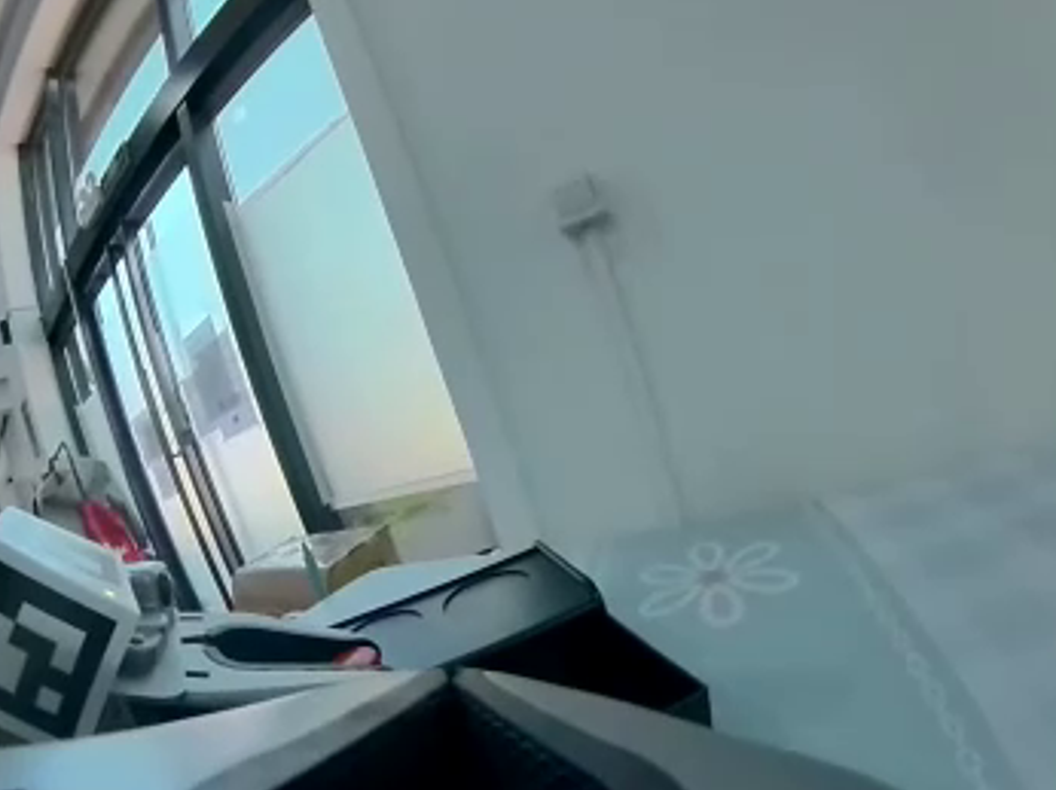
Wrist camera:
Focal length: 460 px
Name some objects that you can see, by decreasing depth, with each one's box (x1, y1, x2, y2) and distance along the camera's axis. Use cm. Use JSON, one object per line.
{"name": "cardboard box", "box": [232, 525, 397, 616], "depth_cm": 115.2}
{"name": "black plastic box", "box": [336, 543, 711, 726], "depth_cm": 32.7}

